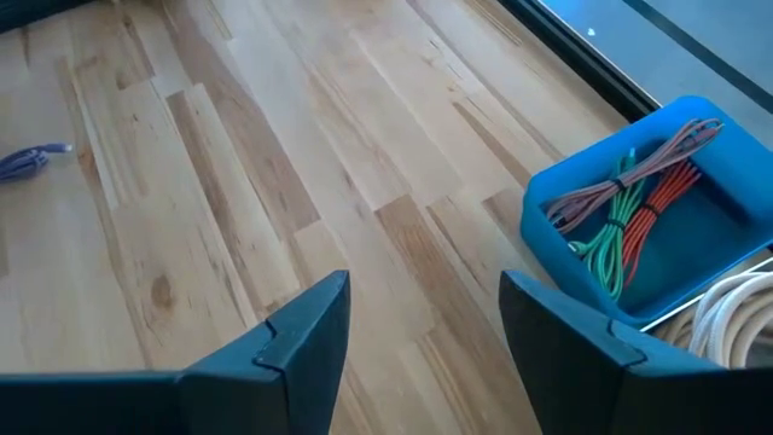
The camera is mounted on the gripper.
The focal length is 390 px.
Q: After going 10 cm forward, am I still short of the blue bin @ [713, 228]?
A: Yes.
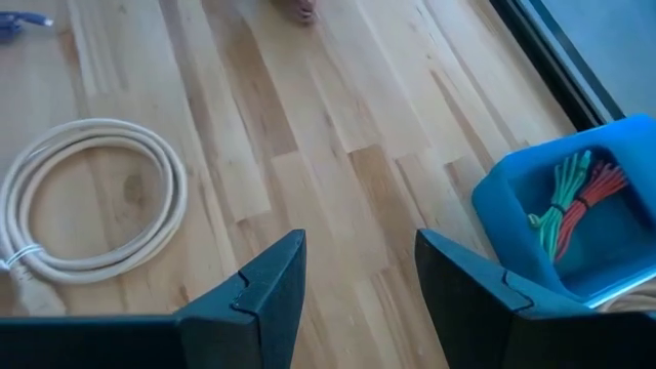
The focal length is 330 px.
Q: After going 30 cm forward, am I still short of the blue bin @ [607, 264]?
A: No.
